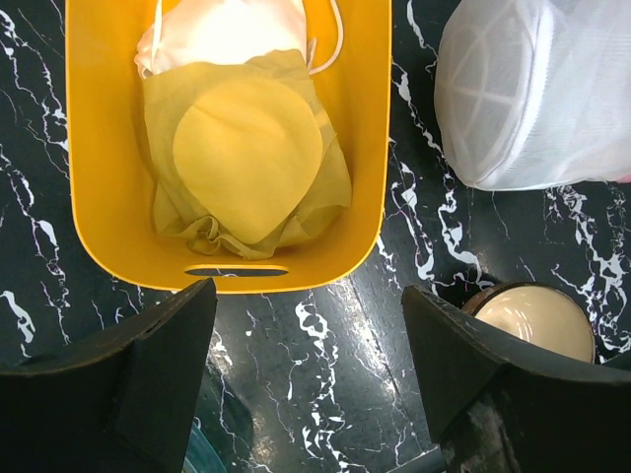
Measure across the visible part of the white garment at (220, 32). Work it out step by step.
Actual span: about 13.9 cm
Endpoints: (140, 40), (305, 24)
Span in pixels = sqrt((305 - 140)^2 + (40 - 24)^2) = 166 px
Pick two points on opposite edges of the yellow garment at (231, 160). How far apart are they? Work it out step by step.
Actual span: about 15.9 cm
Endpoints: (156, 171), (338, 145)
Span in pixels = sqrt((338 - 156)^2 + (171 - 145)^2) = 184 px
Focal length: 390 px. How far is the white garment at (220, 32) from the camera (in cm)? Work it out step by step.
Depth = focal length * actual span / span in pixels = 390 * 13.9 / 166 = 32.7 cm
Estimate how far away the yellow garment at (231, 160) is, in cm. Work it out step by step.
Depth = focal length * actual span / span in pixels = 390 * 15.9 / 184 = 33.7 cm
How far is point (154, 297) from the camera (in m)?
0.368
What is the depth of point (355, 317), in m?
0.389
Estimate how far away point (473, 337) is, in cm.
9.2
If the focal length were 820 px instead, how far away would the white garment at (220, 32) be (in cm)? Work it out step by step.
Depth = focal length * actual span / span in pixels = 820 * 13.9 / 166 = 68.7 cm
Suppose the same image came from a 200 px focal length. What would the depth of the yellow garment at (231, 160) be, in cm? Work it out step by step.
Depth = focal length * actual span / span in pixels = 200 * 15.9 / 184 = 17.3 cm
